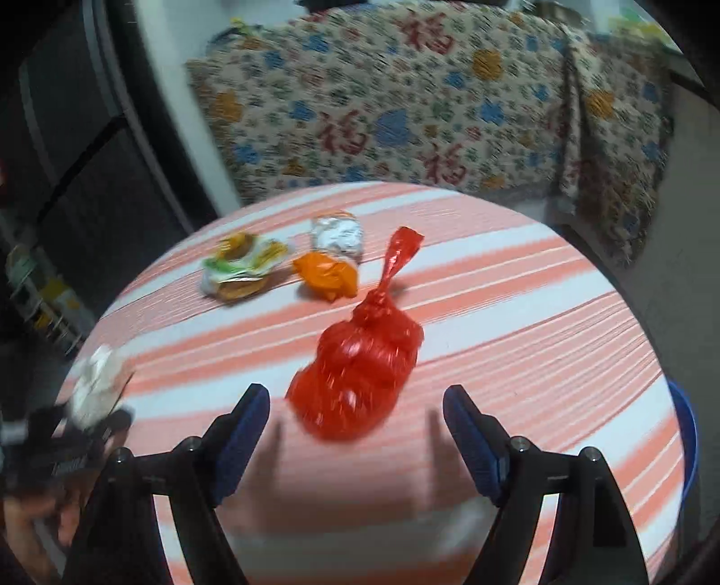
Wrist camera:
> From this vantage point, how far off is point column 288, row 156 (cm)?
It's about 58 cm away.
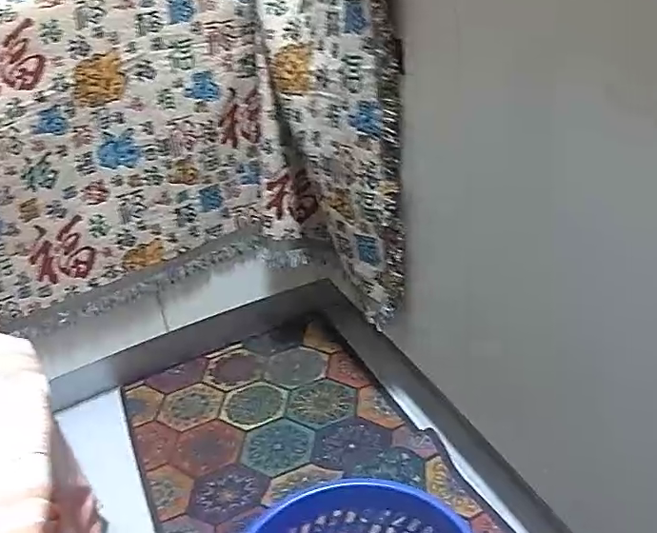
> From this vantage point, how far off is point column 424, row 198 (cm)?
It's about 78 cm away.
